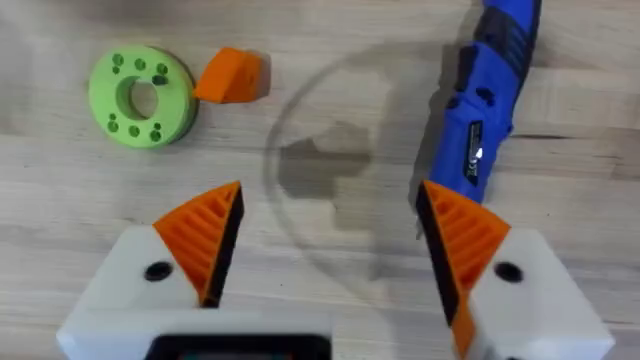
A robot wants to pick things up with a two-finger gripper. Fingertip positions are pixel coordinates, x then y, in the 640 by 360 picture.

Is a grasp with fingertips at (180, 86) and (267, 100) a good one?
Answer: Yes

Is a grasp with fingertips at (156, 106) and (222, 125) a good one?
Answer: No

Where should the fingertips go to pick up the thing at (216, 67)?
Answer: [[190, 39], [265, 113]]

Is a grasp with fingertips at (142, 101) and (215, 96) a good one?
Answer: No

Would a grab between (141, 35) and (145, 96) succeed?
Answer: Yes

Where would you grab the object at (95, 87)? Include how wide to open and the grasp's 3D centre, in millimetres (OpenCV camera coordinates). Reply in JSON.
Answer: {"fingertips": [[141, 35], [147, 95]], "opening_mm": 51, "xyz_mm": [-159, -96, 323]}

